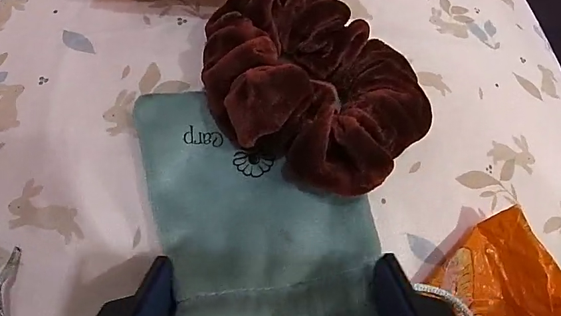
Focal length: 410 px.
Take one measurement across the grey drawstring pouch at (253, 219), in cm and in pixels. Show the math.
True size ≈ 6.8 cm
Opposite edges: (160, 239), (364, 197)
Size in the image = √((364 − 160)² + (239 − 197)²) = 208 px
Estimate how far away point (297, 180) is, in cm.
13.0
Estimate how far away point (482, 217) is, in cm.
14.9
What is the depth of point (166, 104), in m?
0.139
